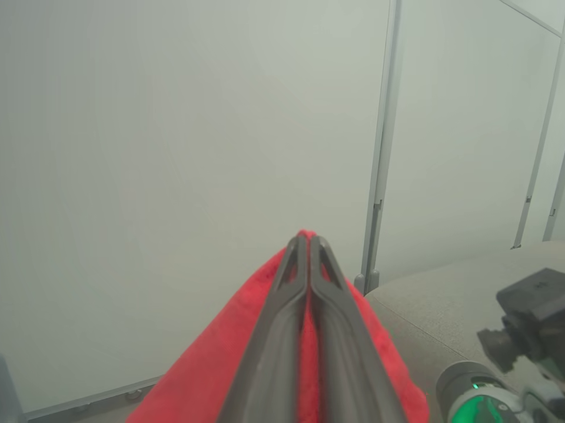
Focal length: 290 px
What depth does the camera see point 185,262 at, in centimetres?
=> Roughly 72.3cm
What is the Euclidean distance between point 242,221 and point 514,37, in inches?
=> Roughly 50.2in
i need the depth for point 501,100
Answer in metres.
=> Roughly 1.089m
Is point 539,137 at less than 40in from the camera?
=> No
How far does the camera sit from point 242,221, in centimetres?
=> Roughly 76.6cm
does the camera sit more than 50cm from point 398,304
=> Yes
